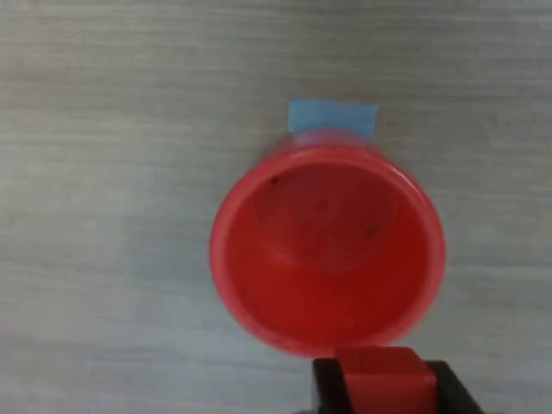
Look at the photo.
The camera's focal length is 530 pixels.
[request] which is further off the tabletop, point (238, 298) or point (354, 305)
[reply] Point (238, 298).
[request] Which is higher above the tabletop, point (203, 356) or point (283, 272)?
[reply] Point (283, 272).
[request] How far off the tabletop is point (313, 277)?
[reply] Around 19 mm.
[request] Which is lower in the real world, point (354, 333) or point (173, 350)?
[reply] Point (173, 350).
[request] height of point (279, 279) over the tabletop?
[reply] Around 30 mm.
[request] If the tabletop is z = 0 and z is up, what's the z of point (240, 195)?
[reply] Around 75 mm.
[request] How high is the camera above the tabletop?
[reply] Around 270 mm.
